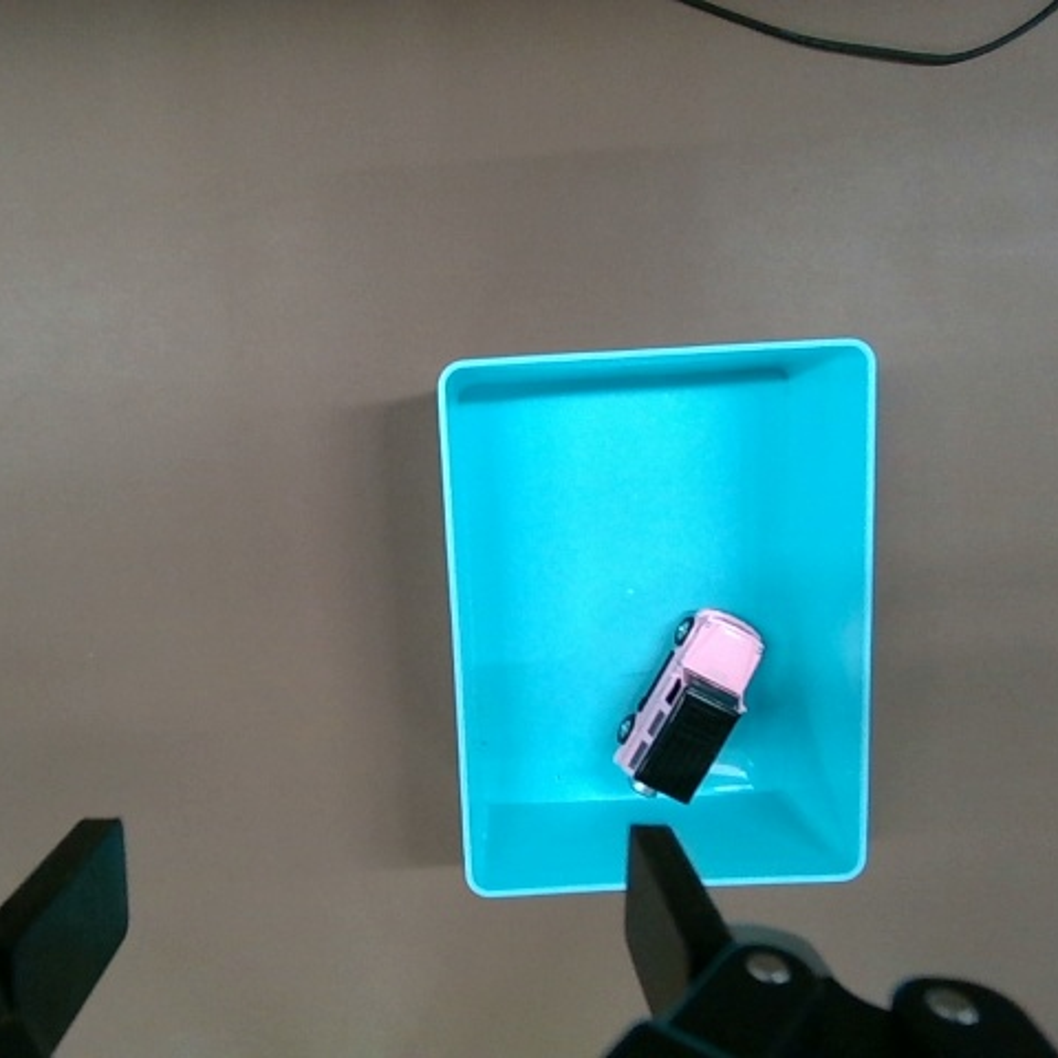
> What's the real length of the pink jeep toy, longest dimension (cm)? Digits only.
12.9
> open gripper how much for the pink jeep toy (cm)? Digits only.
5.5
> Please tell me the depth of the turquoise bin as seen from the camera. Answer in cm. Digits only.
57.3
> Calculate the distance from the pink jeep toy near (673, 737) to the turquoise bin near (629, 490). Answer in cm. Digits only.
16.3
